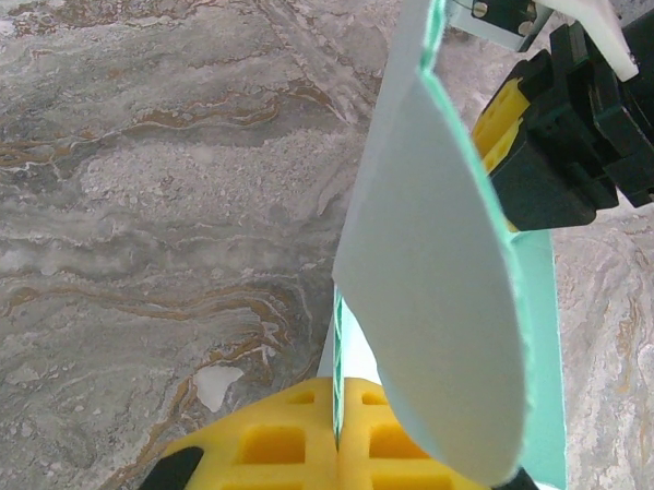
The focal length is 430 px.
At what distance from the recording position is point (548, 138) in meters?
0.18

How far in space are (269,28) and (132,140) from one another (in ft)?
0.47

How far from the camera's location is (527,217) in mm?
213

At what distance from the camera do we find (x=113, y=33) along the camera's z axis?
0.27 metres

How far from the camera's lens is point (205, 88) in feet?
0.88

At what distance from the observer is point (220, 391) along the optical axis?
0.631ft

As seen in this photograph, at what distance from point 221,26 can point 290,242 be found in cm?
17.2

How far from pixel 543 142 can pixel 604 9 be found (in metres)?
0.05

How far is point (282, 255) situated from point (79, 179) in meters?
0.11

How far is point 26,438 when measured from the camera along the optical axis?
16.3 cm

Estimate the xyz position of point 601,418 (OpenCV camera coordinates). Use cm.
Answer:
(16.1, 10.2, 24.8)

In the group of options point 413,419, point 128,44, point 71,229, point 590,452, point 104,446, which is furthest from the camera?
point 128,44

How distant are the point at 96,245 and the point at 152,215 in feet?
0.10

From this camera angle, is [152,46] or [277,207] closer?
[277,207]

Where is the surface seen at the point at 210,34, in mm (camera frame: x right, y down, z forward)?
(-80, -144, 291)

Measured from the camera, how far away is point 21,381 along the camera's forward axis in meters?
0.17

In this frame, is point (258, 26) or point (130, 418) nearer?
point (130, 418)

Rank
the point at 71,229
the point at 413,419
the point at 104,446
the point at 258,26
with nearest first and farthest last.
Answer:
the point at 413,419 < the point at 104,446 < the point at 71,229 < the point at 258,26

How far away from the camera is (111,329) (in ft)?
0.62

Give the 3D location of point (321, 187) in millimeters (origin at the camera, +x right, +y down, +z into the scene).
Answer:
(-3, -35, 262)

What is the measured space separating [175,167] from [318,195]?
8.3cm

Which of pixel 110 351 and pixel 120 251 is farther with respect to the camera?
pixel 120 251

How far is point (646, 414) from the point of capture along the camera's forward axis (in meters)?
0.26
